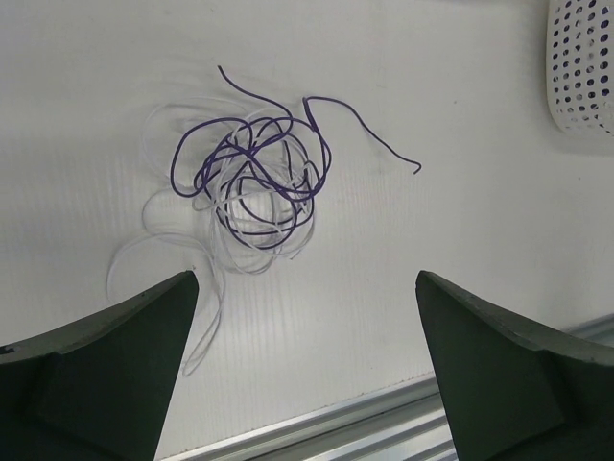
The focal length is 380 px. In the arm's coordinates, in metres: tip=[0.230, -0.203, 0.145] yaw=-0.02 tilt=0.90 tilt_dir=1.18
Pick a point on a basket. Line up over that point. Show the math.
Basket: pixel (580, 24)
Going straight down, the gripper lands at: (230, 249)
Error right in the image ≈ 0.318 m
Error up in the image ≈ 0.199 m
Image right, in the arm's axes = (cos(yaw), sin(yaw)) = (cos(-0.02), sin(-0.02)) = (1.000, -0.020)
Image up, in the arm's axes = (-sin(yaw), cos(yaw)) = (0.020, 1.000)
Move = error right * image right + error up * image up = 0.318 * (1.000, -0.020) + 0.199 * (0.020, 1.000) = (0.322, 0.193) m
New position = tip + move = (0.230, -0.203) + (0.322, 0.193) = (0.552, -0.010) m
Length of the move = sqrt(0.322^2 + 0.193^2) = 0.375 m
Lined up already (within 0.02 m)? 0.375 >= 0.02, so no
